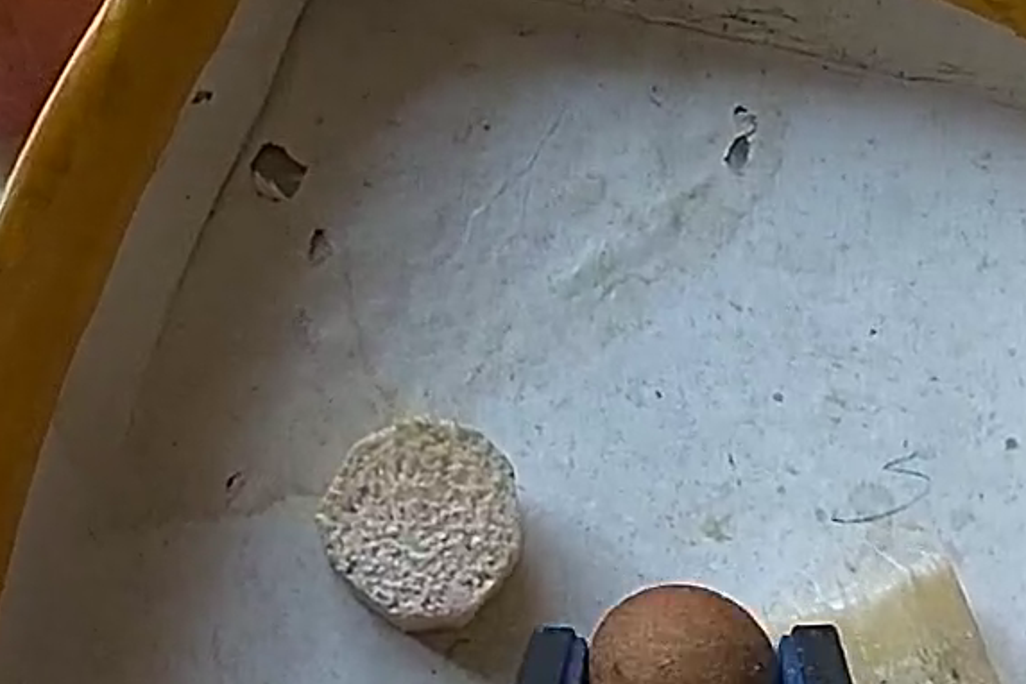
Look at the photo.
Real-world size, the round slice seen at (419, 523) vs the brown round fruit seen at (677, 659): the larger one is the round slice.
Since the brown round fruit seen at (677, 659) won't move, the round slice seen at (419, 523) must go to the right in the image to meet it.
